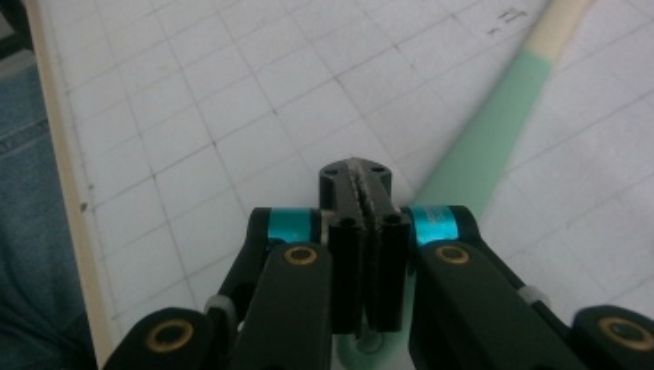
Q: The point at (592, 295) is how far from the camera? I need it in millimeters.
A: Approximately 97 millimeters
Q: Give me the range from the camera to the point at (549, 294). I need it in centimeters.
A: Approximately 9.9 centimeters
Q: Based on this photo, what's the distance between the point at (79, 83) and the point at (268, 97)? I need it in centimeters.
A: Approximately 8.5 centimeters
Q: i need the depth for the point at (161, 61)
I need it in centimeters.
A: Approximately 15.2 centimeters
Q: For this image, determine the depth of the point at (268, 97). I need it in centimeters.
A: Approximately 13.7 centimeters
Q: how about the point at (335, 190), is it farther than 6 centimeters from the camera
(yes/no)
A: Yes
